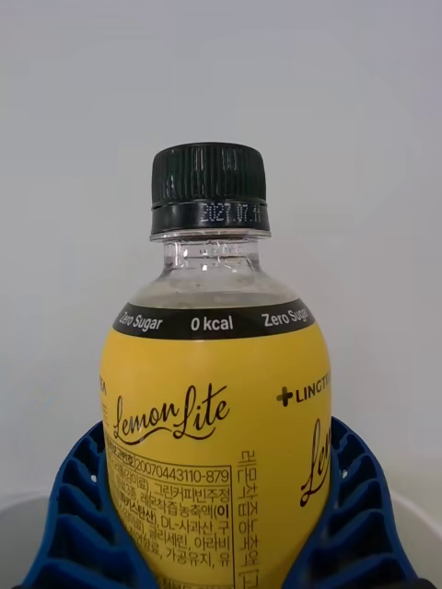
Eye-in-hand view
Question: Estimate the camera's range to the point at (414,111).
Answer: About 0.235 m

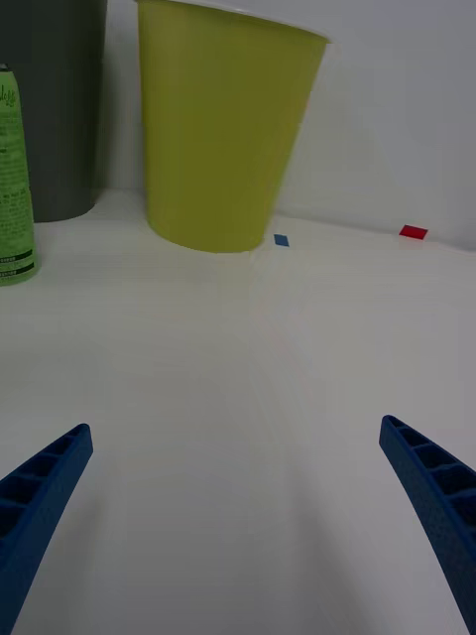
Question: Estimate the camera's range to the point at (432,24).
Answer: About 0.479 m

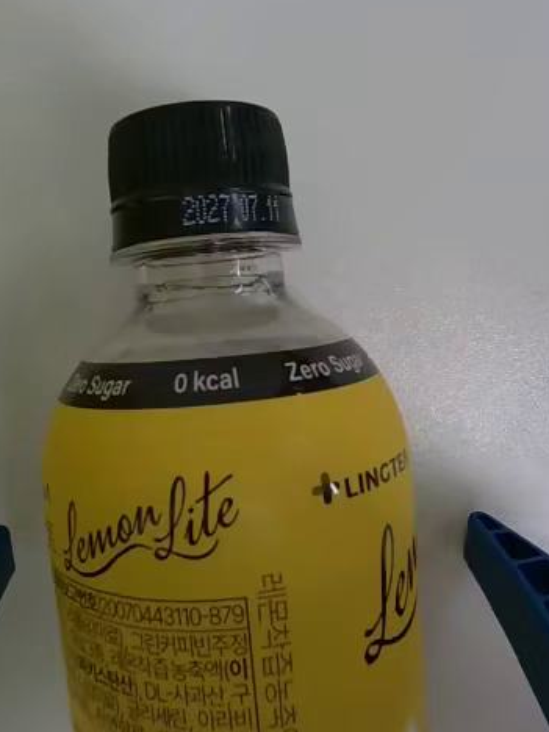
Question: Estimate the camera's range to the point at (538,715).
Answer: About 0.151 m

